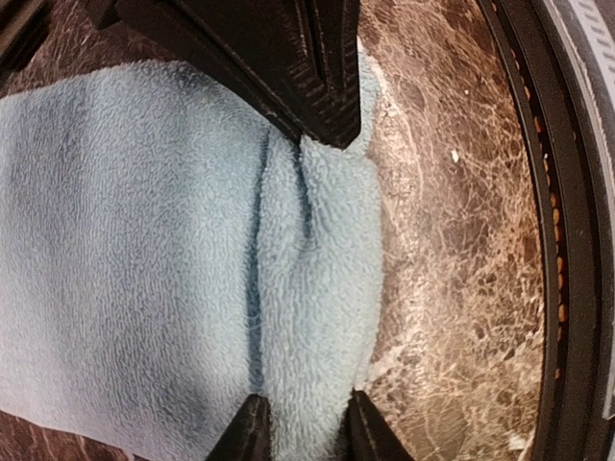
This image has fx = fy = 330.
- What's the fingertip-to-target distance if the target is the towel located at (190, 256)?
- About 6.2 centimeters straight-line.
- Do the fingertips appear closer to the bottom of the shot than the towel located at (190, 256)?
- Yes.
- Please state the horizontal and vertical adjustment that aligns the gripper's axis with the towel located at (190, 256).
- You'd move 3.9 centimeters to the left and 3.6 centimeters up.
